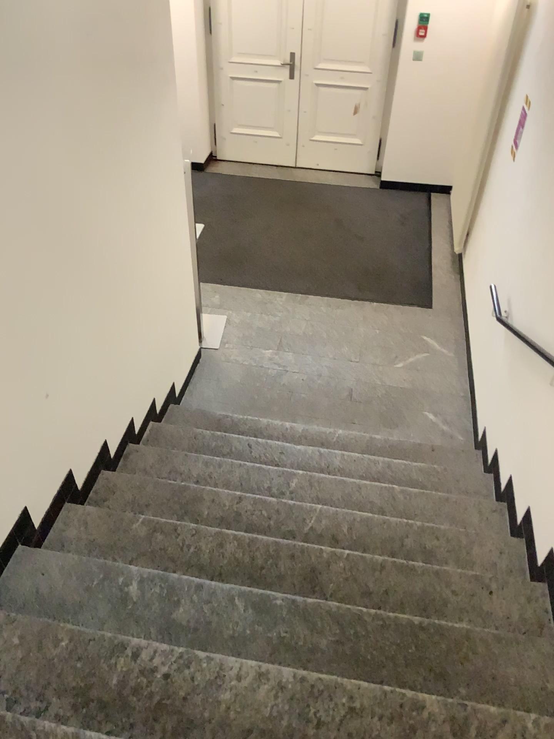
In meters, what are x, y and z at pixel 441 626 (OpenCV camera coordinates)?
(0.55, 0.87, 2.02)

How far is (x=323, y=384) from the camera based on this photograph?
4223 millimetres

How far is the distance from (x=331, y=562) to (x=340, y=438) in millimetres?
1331

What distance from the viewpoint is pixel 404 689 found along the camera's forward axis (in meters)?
1.73

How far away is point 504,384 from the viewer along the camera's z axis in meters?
3.22

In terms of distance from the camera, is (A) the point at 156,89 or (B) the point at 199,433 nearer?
(A) the point at 156,89

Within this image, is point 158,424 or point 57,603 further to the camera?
point 158,424

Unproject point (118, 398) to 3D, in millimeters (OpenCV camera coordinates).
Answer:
(-768, 179, 2986)

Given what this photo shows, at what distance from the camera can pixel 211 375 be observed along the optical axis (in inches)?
167

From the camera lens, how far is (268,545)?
2430mm

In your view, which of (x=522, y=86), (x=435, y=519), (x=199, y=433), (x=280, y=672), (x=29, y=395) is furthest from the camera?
(x=522, y=86)

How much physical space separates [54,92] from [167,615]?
69.3 inches

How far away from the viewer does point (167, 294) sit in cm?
351

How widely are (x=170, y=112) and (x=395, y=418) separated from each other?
224cm

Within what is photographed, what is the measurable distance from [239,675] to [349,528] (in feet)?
3.33

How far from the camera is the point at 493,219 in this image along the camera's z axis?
384 centimetres

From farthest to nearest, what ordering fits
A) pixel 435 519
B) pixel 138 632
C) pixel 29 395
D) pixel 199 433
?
pixel 199 433 → pixel 435 519 → pixel 29 395 → pixel 138 632

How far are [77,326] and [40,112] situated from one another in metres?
0.81

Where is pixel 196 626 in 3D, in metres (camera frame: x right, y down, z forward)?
(-0.26, 0.85, 1.97)

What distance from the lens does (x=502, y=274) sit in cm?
350

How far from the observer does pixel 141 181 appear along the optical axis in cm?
290

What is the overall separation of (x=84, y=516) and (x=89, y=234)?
44.8 inches

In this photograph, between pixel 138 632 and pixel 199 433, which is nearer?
pixel 138 632
